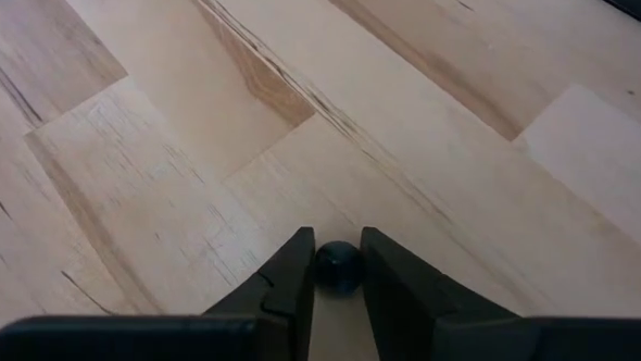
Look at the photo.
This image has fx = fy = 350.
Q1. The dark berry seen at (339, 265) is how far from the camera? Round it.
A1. 10 centimeters

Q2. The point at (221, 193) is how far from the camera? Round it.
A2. 11 centimeters

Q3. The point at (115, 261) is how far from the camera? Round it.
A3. 10 centimeters

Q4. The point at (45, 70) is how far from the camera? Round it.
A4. 12 centimeters

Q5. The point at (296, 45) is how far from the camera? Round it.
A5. 13 centimeters

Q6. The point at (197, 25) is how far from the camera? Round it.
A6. 14 centimeters

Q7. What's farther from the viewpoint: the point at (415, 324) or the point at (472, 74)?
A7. The point at (472, 74)

